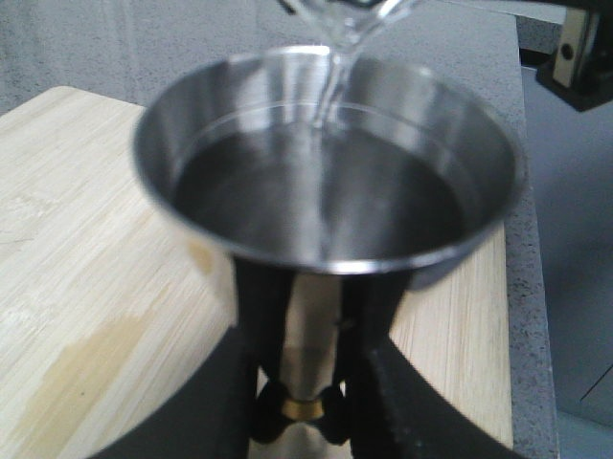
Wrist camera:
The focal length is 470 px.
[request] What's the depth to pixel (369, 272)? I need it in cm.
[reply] 6.1
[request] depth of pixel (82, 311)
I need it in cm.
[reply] 17.5
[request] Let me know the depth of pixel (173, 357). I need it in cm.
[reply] 16.6
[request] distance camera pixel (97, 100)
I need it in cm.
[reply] 29.3
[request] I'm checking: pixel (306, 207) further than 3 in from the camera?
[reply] Yes
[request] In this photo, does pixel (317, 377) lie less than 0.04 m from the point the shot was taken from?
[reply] No
